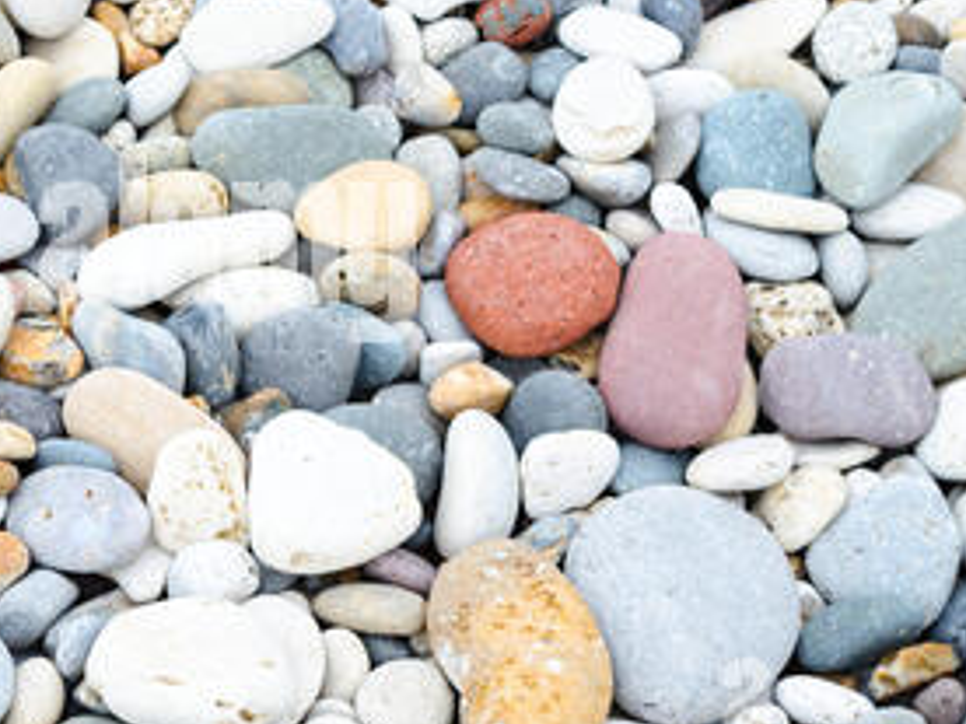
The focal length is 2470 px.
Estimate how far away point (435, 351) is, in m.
0.707
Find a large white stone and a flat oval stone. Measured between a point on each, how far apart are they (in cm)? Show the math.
Large white stone: pixel (194, 669), depth ≈ 62.6 cm
Flat oval stone: pixel (687, 603), depth ≈ 64.9 cm
Difference across the image ≈ 13.0 cm
Depth difference = 64.9 − 62.6 = 2.3 cm
Distance = √(difference across the image² + depth difference²) = √(13.0² + 2.3²) = 13.2 cm
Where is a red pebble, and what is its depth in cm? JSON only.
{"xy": [533, 285], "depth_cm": 70.4}
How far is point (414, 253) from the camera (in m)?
0.737
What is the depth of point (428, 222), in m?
0.737
